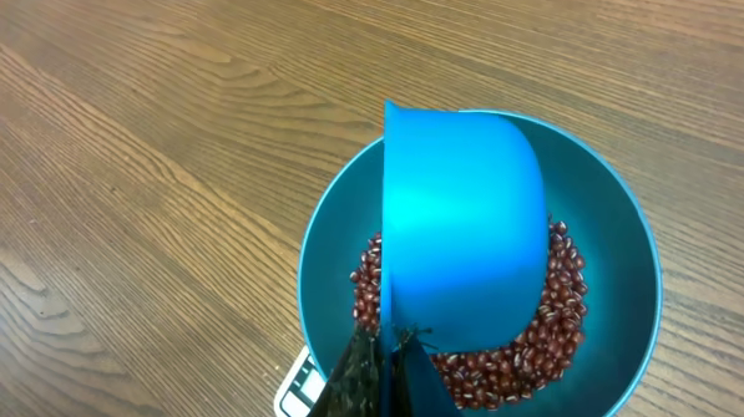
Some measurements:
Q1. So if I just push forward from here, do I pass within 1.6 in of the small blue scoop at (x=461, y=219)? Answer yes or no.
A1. Yes

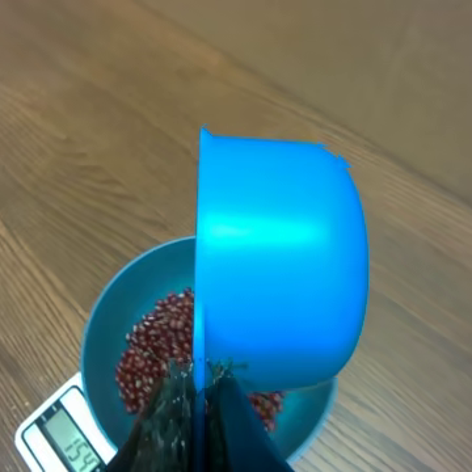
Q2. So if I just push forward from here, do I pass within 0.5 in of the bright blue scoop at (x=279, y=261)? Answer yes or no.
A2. No

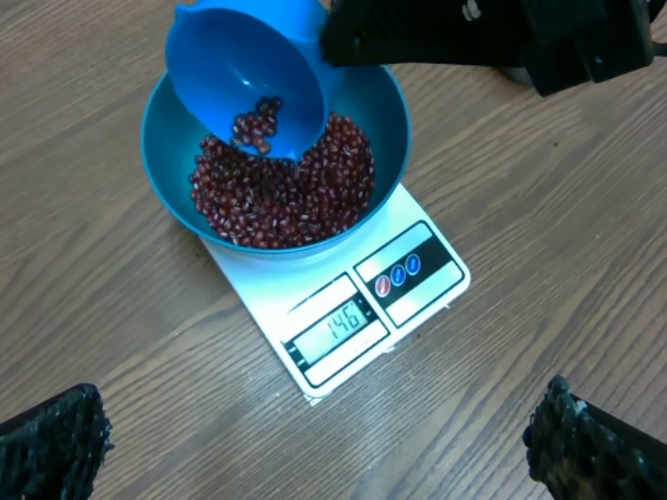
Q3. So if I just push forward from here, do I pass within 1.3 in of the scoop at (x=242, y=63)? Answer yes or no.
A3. No

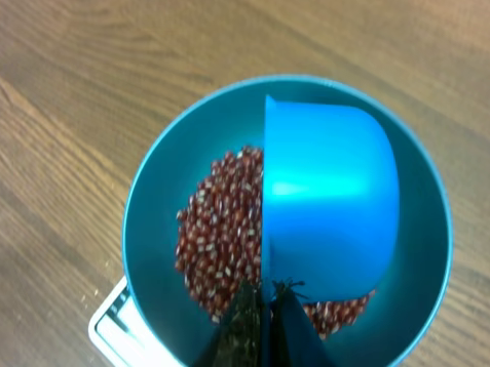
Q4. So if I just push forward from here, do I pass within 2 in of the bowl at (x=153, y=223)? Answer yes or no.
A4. No

